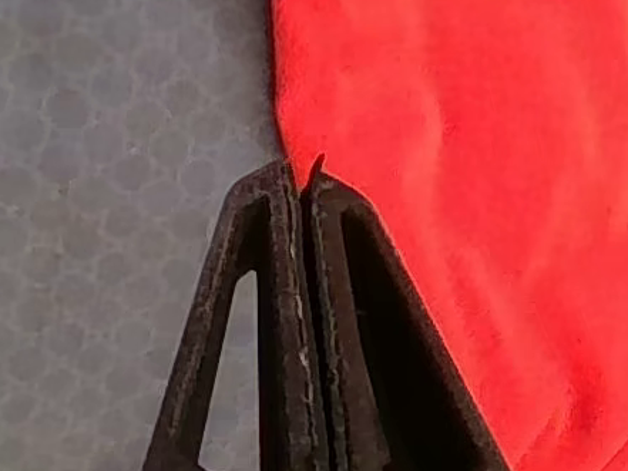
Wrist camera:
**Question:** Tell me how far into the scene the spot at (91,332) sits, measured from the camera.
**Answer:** 16.8 centimetres

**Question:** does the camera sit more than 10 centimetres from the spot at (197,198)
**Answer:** yes

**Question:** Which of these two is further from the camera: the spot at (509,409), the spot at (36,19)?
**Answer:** the spot at (509,409)

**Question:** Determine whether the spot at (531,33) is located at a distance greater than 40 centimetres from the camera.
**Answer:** no

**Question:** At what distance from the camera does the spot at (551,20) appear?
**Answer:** 18.7 centimetres

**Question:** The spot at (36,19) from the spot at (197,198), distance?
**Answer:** 4.3 centimetres

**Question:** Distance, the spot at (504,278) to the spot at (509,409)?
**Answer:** 3.0 centimetres

